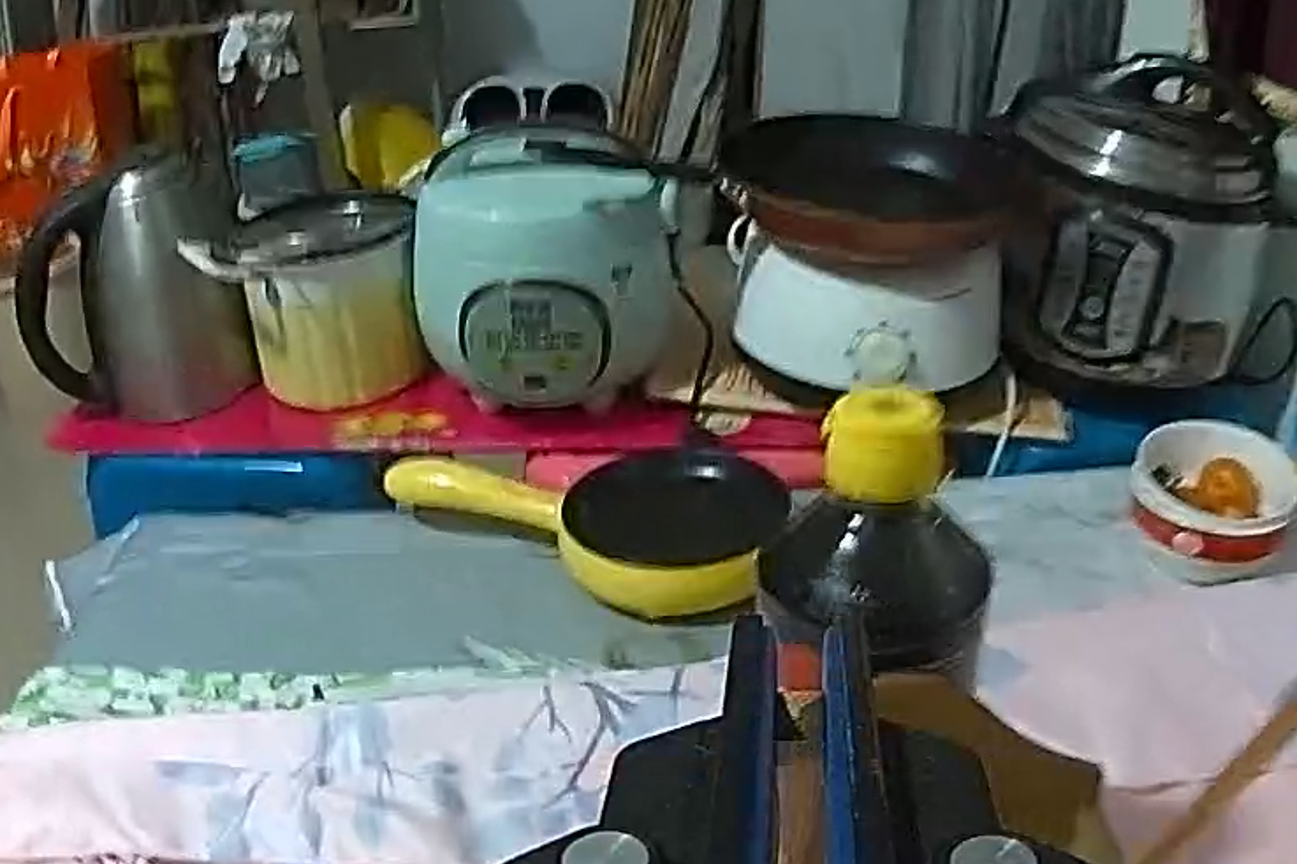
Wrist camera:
For the yellow cap at pixel column 877, row 430, the width is thirty-four millimetres.
The real-world distance between the kettle at pixel column 173, row 351 and the yellow pan at pixel column 641, row 527 is approximately four hundred sixty-six millimetres.
The camera is separated from the yellow cap at pixel column 877, row 430 by three hundred eleven millimetres.
Comparing how far the kettle at pixel column 173, row 351 and the yellow pan at pixel column 641, row 527 are from the camera, the nearer is the yellow pan.
